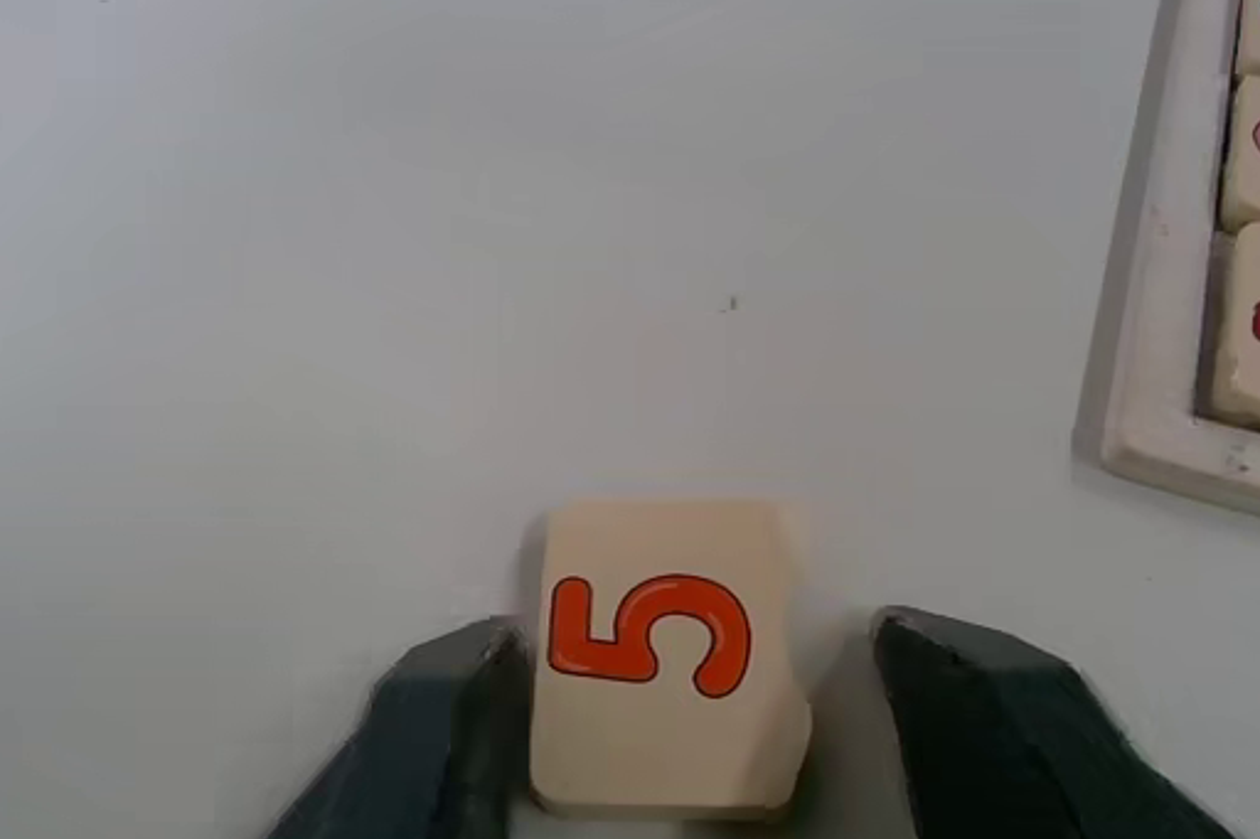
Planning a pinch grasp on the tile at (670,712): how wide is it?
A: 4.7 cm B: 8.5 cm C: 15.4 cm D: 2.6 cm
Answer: D
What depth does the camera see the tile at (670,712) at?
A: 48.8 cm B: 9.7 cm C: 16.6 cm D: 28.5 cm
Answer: B
